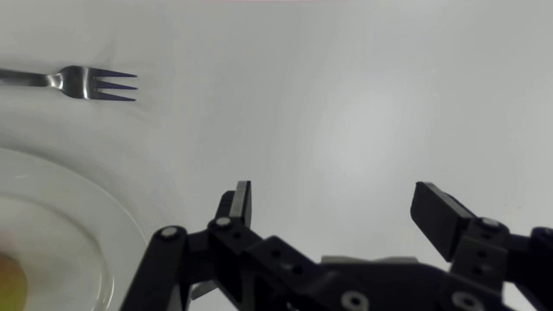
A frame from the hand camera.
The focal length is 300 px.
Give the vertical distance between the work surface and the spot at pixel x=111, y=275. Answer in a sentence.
Relative to the work surface, the height of the spot at pixel x=111, y=275 is 0.016 metres.
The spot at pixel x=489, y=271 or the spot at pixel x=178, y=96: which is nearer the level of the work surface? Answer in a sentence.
Of the spot at pixel x=489, y=271 and the spot at pixel x=178, y=96, the spot at pixel x=178, y=96 is lower.
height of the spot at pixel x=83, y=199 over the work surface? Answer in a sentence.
Measured up from the work surface, the spot at pixel x=83, y=199 is at 0.023 metres.
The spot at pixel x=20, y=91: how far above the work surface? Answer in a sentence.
Measured up from the work surface, the spot at pixel x=20, y=91 is at 0.000 metres.
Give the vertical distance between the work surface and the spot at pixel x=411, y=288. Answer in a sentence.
The spot at pixel x=411, y=288 is 0.230 metres above the work surface.
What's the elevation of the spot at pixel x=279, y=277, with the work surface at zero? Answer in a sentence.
The spot at pixel x=279, y=277 is 0.217 metres above the work surface.
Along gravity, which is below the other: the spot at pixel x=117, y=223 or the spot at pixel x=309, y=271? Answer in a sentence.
Of the spot at pixel x=117, y=223 and the spot at pixel x=309, y=271, the spot at pixel x=117, y=223 is lower.
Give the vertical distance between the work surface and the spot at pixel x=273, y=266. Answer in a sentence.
Relative to the work surface, the height of the spot at pixel x=273, y=266 is 0.212 metres.
